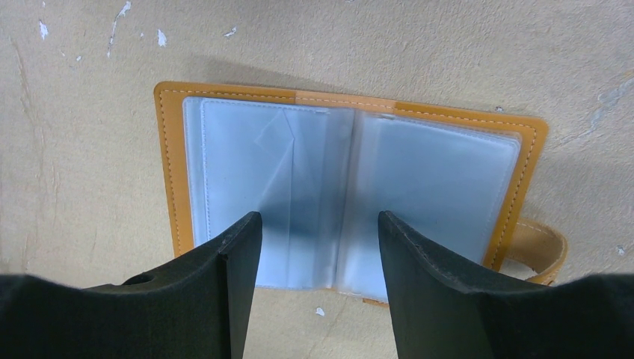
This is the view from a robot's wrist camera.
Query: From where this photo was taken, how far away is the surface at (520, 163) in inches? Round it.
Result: about 5 inches
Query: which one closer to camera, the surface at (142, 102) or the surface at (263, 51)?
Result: the surface at (263, 51)
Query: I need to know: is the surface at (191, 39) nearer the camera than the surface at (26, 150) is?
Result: yes
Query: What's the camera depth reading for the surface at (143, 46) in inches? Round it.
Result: about 6 inches
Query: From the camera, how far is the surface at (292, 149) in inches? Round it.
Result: about 5 inches
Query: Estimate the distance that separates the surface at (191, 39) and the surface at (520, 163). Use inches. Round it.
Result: about 6 inches
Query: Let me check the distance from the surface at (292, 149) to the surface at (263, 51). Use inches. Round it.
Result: about 2 inches
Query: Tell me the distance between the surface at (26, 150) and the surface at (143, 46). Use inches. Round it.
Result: about 5 inches
